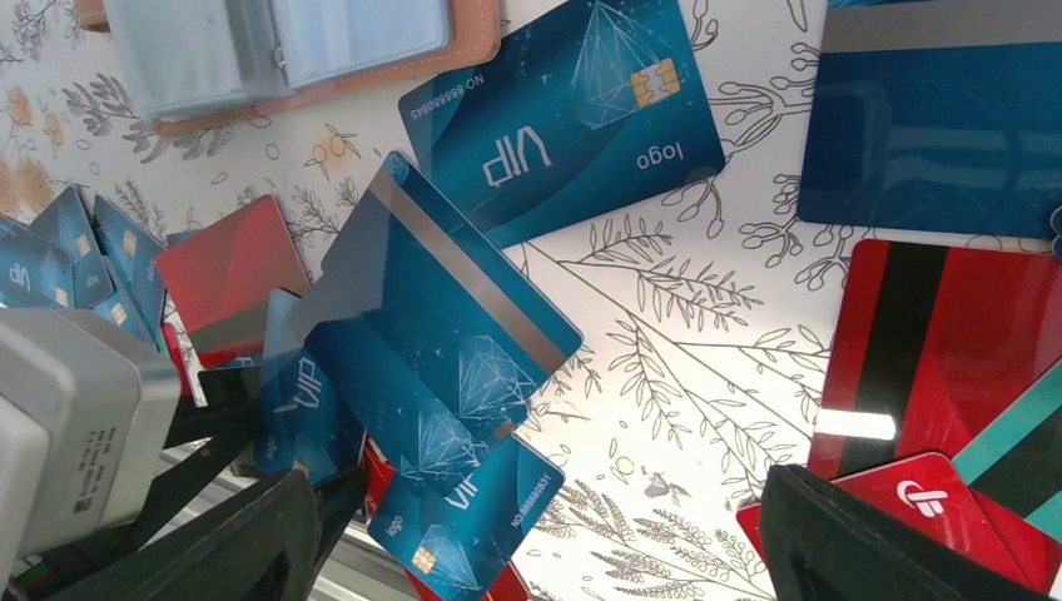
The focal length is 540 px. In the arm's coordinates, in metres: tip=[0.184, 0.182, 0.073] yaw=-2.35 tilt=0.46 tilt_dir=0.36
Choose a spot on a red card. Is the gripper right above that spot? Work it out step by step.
Red card: pixel (237, 262)
Spot straight below the gripper: (644, 368)
Error right in the image ≈ -0.165 m
Error up in the image ≈ 0.022 m
Image right, in the arm's axes = (cos(yaw), sin(yaw)) = (cos(-2.35), sin(-2.35)) = (-0.703, -0.711)
Image up, in the arm's axes = (-sin(yaw), cos(yaw)) = (0.711, -0.703)
Move = error right * image right + error up * image up = -0.165 * (-0.703, -0.711) + 0.022 * (0.711, -0.703) = (0.132, 0.102) m
New position = tip + move = (0.184, 0.182) + (0.132, 0.102) = (0.316, 0.284) m
Distance to move = sqrt(0.132^2 + 0.102^2) = 0.167 m
Lined up (within 0.02 m)? 0.167 >= 0.02, so no
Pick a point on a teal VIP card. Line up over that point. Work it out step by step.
Teal VIP card: pixel (565, 130)
Spot straight below the gripper: (644, 368)
Error right in the image ≈ -0.024 m
Error up in the image ≈ 0.065 m
Image right, in the arm's axes = (cos(yaw), sin(yaw)) = (cos(-2.35), sin(-2.35)) = (-0.703, -0.711)
Image up, in the arm's axes = (-sin(yaw), cos(yaw)) = (0.711, -0.703)
Move = error right * image right + error up * image up = -0.024 * (-0.703, -0.711) + 0.065 * (0.711, -0.703) = (0.063, -0.029) m
New position = tip + move = (0.184, 0.182) + (0.063, -0.029) = (0.247, 0.153) m
Distance to move = sqrt(0.063^2 + (-0.029)^2) = 0.069 m
Lined up to begin with (within 0.02 m)? 0.069 >= 0.02, so no
